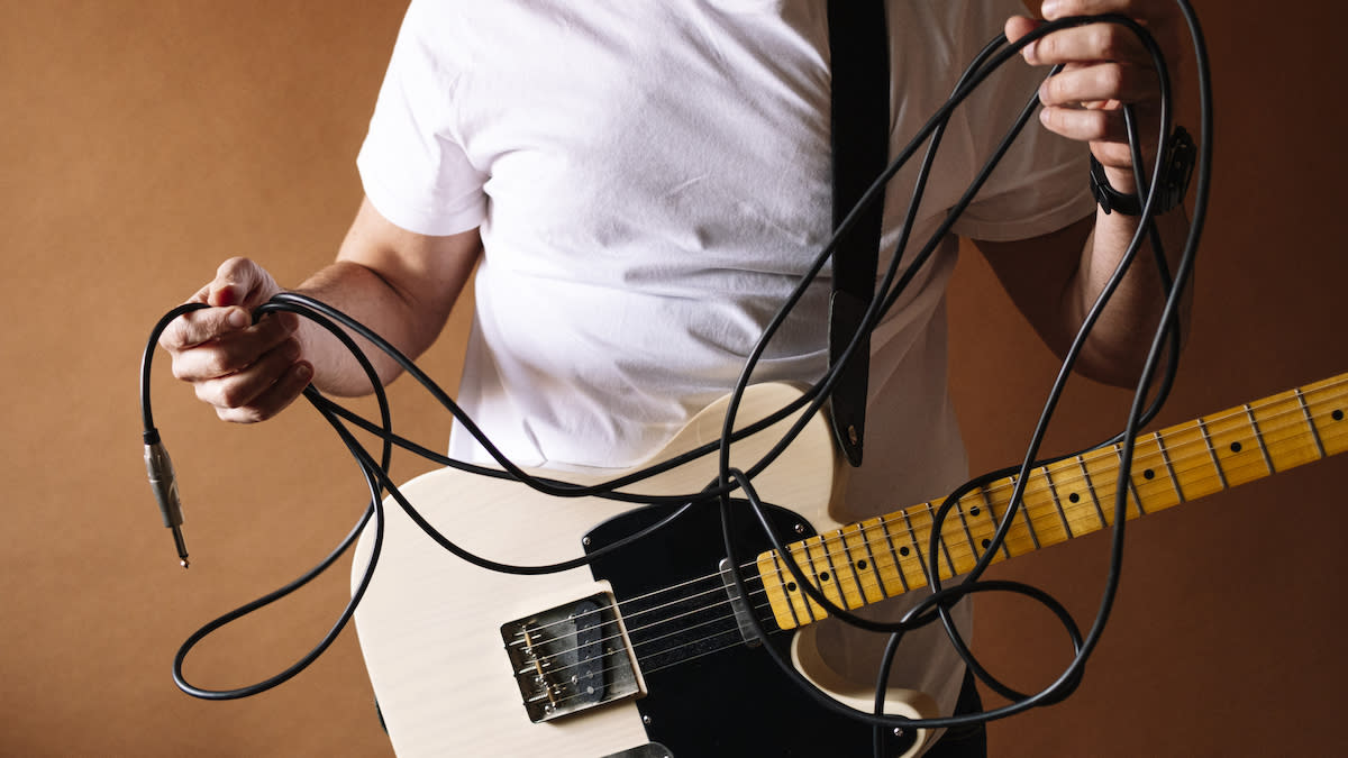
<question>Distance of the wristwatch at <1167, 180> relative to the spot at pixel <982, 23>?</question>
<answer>26.7 cm</answer>
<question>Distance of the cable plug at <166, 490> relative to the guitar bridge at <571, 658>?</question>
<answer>33.5 cm</answer>
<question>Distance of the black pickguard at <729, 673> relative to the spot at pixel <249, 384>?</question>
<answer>39.0 cm</answer>
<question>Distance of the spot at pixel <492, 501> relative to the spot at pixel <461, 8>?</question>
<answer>36.9 cm</answer>
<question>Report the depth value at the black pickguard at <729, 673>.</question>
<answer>86.3 cm</answer>
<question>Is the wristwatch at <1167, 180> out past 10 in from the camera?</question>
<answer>yes</answer>
